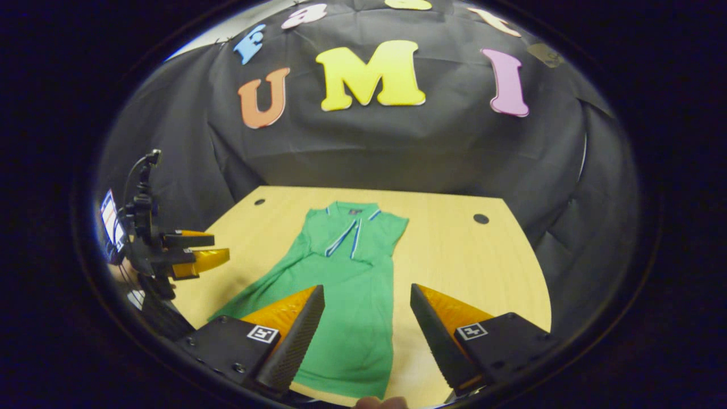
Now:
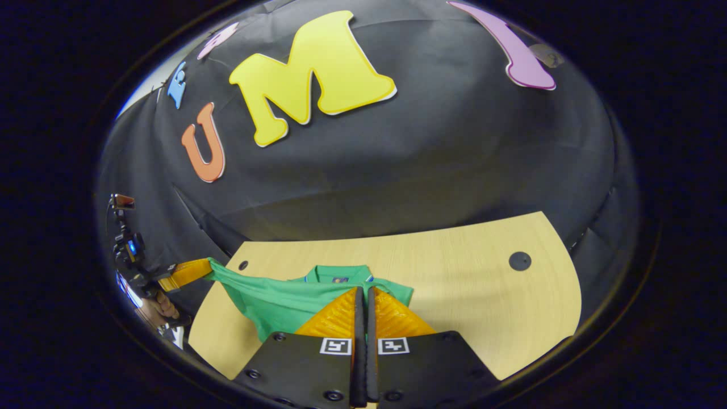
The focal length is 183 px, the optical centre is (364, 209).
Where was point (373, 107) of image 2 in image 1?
[408, 106]
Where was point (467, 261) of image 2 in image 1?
[444, 210]
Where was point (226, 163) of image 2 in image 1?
[282, 116]
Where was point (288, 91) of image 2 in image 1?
[361, 82]
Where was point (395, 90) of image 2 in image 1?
[424, 101]
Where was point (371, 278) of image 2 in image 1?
[379, 211]
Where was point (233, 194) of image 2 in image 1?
[277, 140]
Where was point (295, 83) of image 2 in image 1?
[368, 79]
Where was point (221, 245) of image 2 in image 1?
[230, 187]
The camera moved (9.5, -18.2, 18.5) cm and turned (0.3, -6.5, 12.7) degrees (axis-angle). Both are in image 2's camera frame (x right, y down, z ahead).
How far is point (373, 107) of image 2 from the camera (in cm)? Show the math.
In image 1: (408, 106)
Lens distortion: too large to triangulate
Estimated depth ≈ 27.9 cm
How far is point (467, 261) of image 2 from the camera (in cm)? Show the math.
In image 1: (444, 210)
Lens distortion: too large to triangulate
Estimated depth ≈ 33.1 cm
